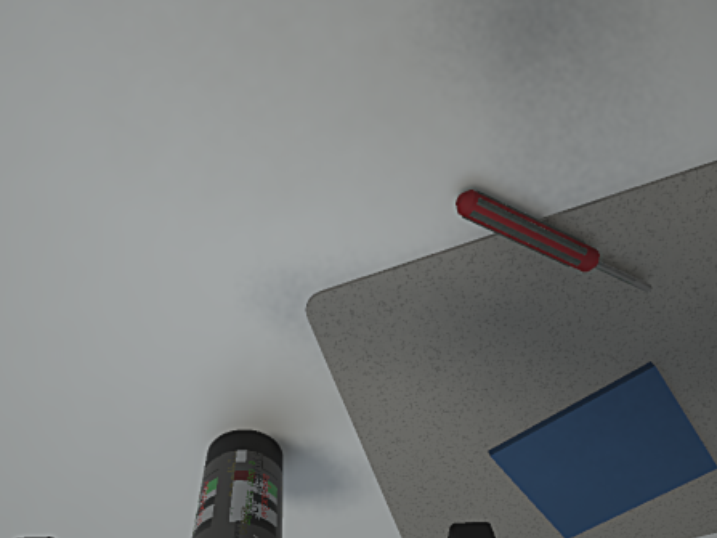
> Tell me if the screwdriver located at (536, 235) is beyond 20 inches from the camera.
no
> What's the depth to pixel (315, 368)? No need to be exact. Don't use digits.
ten inches
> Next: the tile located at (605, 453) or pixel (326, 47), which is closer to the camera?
pixel (326, 47)
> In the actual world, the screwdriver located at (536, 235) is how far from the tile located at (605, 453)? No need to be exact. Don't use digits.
six inches
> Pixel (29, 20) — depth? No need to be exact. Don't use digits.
seven inches
